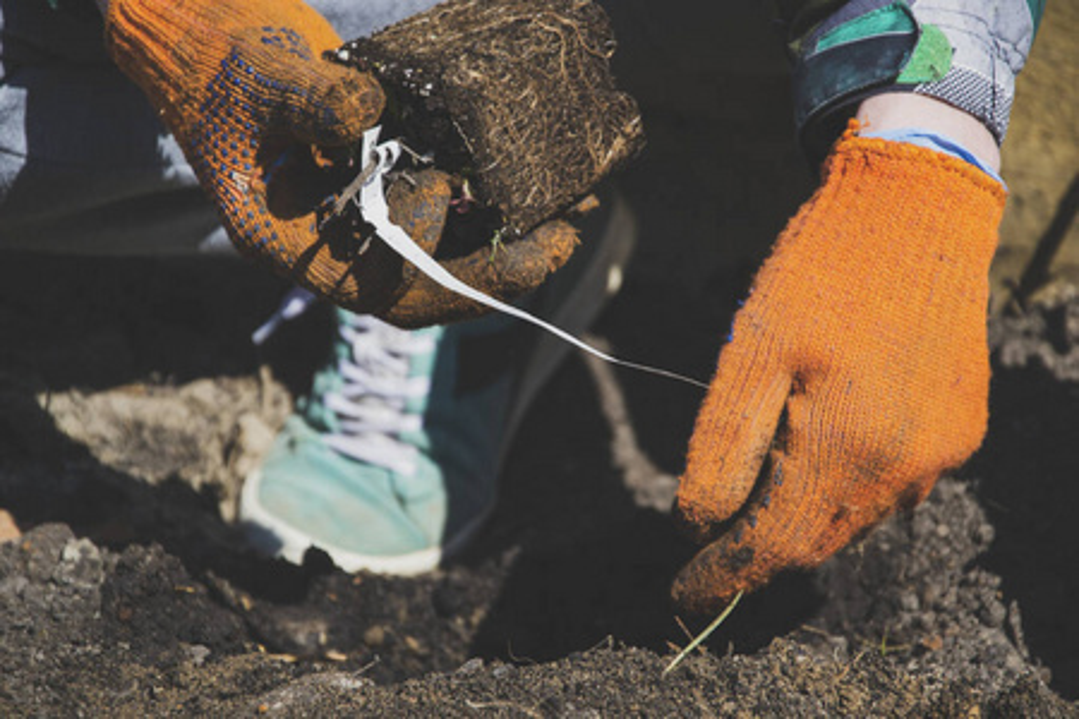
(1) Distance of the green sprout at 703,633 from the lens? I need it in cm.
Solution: 52.7cm
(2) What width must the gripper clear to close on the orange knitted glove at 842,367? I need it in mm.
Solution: 89mm
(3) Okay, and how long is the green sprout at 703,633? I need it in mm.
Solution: 39mm
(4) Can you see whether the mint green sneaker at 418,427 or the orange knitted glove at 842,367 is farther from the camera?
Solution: the mint green sneaker
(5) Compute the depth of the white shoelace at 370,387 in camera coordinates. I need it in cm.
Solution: 67.8cm
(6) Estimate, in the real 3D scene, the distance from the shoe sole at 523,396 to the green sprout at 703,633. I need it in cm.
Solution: 23.9cm
